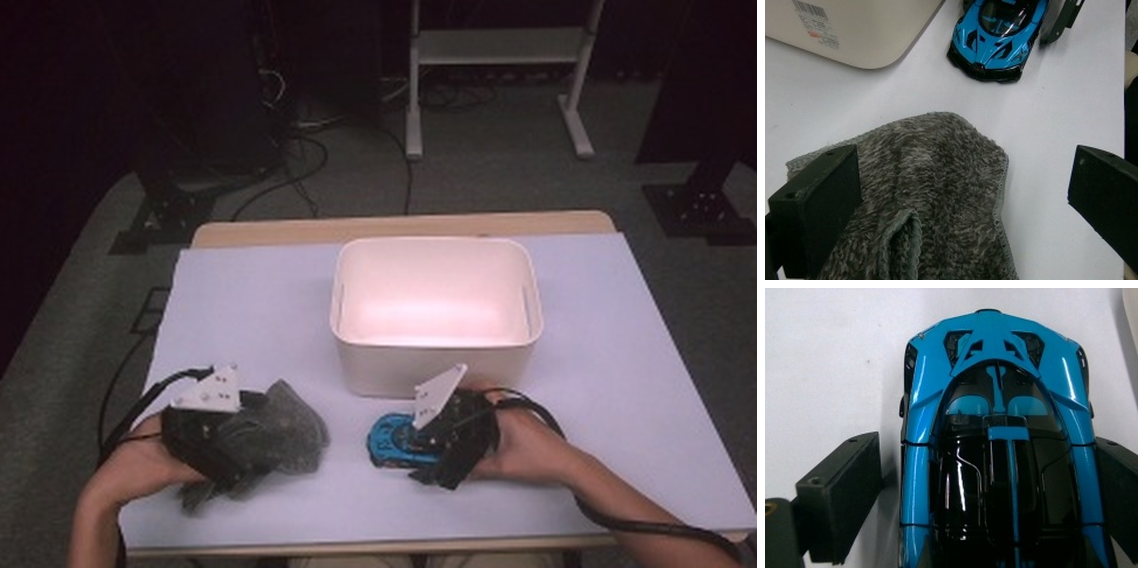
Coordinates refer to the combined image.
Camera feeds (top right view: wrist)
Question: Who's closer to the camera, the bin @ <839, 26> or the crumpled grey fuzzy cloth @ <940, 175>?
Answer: The crumpled grey fuzzy cloth

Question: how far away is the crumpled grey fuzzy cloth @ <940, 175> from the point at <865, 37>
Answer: Approx. 11.5 cm

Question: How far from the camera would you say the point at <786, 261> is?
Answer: Approx. 6.2 cm

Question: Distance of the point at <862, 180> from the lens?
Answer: Approx. 14.0 cm

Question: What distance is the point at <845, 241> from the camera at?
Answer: Approx. 12.4 cm

